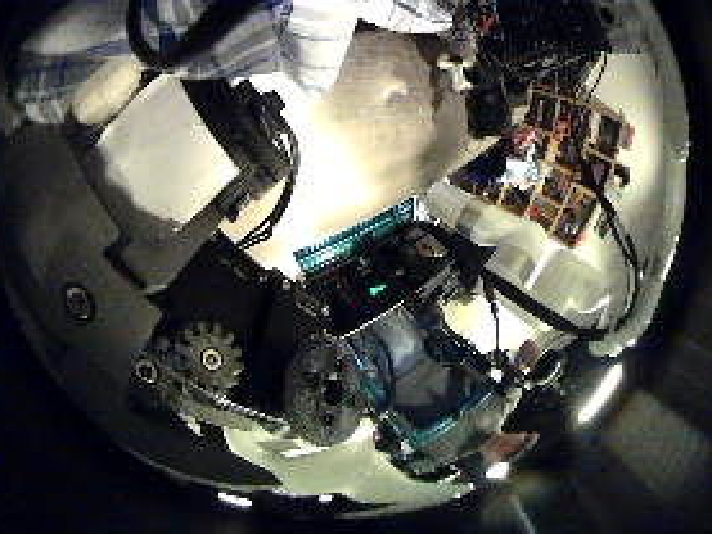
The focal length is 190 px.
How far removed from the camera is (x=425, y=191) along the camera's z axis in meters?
0.456

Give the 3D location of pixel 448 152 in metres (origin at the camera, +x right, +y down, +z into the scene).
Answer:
(0.179, -0.189, 0.298)

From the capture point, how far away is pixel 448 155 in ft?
0.993

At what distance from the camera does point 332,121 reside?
0.518 ft

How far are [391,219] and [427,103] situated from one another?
1.009 feet

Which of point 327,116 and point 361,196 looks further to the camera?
point 361,196

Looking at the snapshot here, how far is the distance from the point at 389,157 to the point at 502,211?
0.317 m

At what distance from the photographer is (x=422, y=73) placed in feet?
0.515

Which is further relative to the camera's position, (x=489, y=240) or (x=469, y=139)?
(x=489, y=240)

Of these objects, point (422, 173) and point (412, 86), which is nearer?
point (412, 86)

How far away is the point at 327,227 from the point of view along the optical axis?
268mm

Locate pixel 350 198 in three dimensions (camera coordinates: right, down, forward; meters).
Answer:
(-0.006, -0.088, 0.251)

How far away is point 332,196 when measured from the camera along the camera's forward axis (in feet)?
0.763

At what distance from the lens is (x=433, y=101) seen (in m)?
0.199

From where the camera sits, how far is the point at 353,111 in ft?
0.521

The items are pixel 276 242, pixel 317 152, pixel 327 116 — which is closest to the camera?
pixel 327 116

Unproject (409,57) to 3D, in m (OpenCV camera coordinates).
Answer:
(0.077, -0.233, 0.134)

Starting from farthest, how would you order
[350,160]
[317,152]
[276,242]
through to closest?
1. [276,242]
2. [350,160]
3. [317,152]

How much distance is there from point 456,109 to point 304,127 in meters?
0.271

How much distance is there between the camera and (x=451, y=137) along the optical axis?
27.3 centimetres

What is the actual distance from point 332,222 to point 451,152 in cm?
25.8

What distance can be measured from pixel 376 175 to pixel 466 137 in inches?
9.34

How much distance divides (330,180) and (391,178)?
103 millimetres
